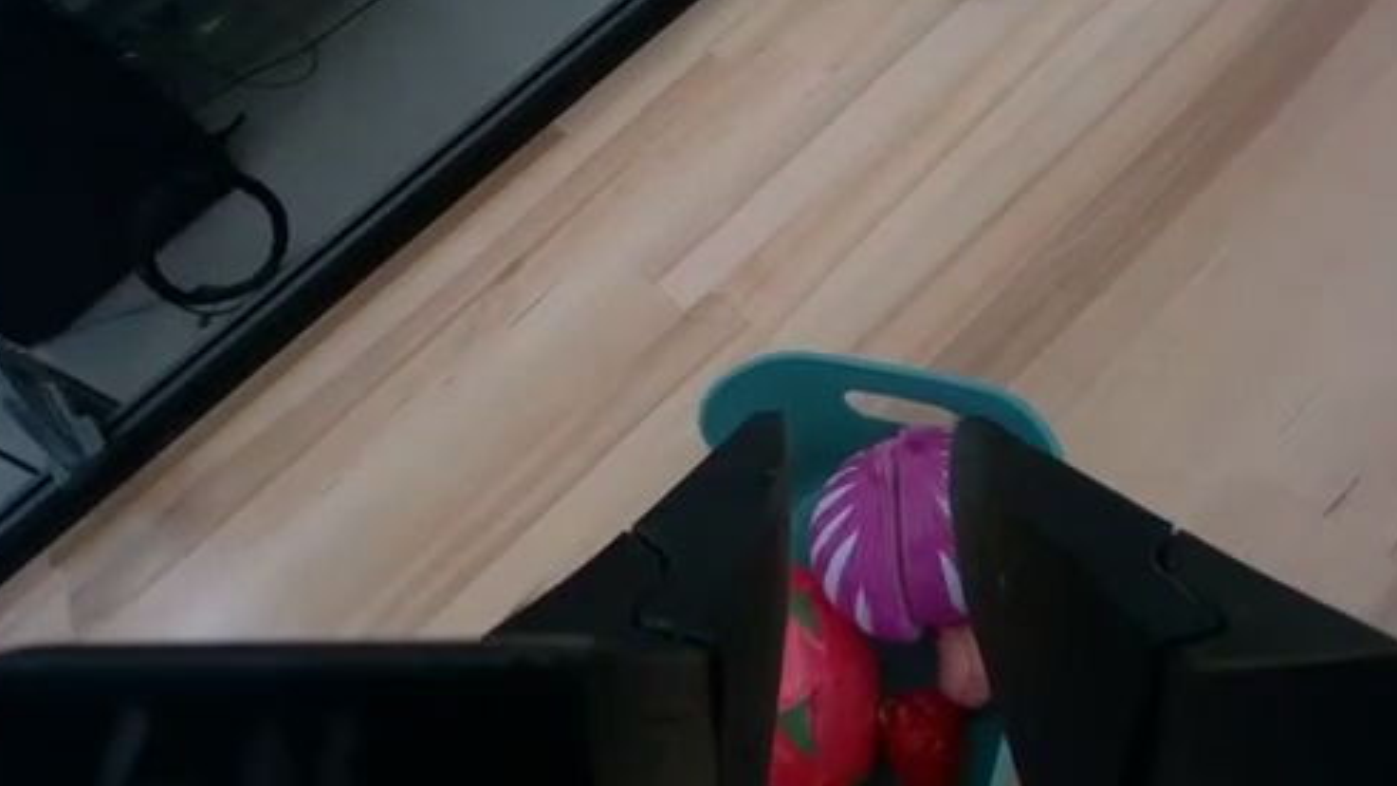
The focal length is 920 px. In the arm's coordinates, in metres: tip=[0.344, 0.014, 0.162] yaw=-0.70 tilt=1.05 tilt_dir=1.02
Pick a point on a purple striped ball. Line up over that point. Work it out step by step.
Purple striped ball: pixel (880, 522)
Going straight down, the gripper lands at: (981, 763)
Offset right in the image ~ -0.015 m
Offset up in the image ~ 0.045 m
Image right, in the arm's axes = (cos(yaw), sin(yaw)) = (cos(-0.70), sin(-0.70)) = (0.765, -0.644)
Image up, in the arm's axes = (-sin(yaw), cos(yaw)) = (0.644, 0.765)
Move = offset right * image right + offset up * image up = -0.015 * (0.765, -0.644) + 0.045 * (0.644, 0.765) = (0.018, 0.044) m
Target = tip + move = (0.344, 0.014) + (0.018, 0.044) = (0.362, 0.058) m
Distance to move = sqrt(0.018**2 + 0.044**2) = 0.048 m
Already lined up (within 0.02 m)? 0.048 >= 0.02, so no
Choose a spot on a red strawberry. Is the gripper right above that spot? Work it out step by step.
Red strawberry: pixel (920, 719)
Going straight down, the gripper lands at: (981, 763)
Offset right in the image ~ -0.013 m
Offset up in the image ~ 0.009 m
Image right, in the arm's axes = (cos(yaw), sin(yaw)) = (cos(-0.70), sin(-0.70)) = (0.765, -0.644)
Image up, in the arm's axes = (-sin(yaw), cos(yaw)) = (0.644, 0.765)
Move = offset right * image right + offset up * image up = -0.013 * (0.765, -0.644) + 0.009 * (0.644, 0.765) = (-0.004, 0.015) m
Target = tip + move = (0.344, 0.014) + (-0.004, 0.015) = (0.340, 0.029) m
Distance to move = sqrt((-0.004)**2 + 0.015**2) = 0.016 m
Lined up (within 0.02 m)? 0.016 < 0.02, so yes
